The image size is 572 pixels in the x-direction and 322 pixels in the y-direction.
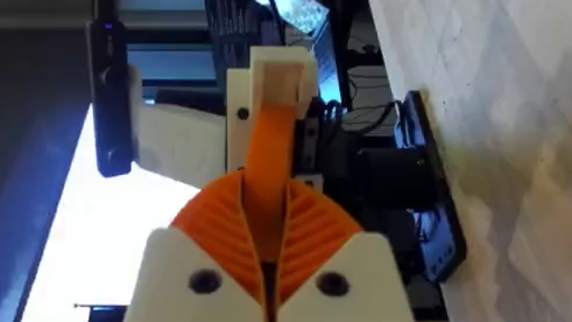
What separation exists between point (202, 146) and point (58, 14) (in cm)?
219.2

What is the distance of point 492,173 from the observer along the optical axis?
324 mm

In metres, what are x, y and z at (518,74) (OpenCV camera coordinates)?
(0.153, -0.057, 0.291)

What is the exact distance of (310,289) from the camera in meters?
0.11

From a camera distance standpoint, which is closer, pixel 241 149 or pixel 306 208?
pixel 306 208

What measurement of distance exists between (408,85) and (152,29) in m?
1.70

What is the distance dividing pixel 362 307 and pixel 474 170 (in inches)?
11.05

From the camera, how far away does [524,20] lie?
0.28m

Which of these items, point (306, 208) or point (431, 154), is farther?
point (431, 154)

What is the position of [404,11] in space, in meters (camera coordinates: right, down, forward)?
(0.138, -0.175, 0.508)

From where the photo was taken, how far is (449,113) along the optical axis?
0.40 meters

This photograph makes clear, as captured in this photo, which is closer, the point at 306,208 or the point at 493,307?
the point at 306,208

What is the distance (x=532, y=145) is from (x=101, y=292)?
176.0 cm

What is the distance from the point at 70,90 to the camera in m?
2.00

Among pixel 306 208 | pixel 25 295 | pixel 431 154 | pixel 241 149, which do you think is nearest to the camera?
pixel 306 208

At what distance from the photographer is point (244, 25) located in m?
1.49

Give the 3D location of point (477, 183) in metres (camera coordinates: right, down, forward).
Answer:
(0.150, 0.018, 0.347)

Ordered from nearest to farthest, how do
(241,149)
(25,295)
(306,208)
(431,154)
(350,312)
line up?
(350,312) < (306,208) < (241,149) < (431,154) < (25,295)

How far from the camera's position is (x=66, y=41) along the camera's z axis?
210.5 cm

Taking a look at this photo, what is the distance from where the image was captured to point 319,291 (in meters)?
0.11

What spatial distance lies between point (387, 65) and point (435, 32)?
15.3 cm

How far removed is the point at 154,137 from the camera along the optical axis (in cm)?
31.1

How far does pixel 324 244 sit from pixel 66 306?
1.85 meters
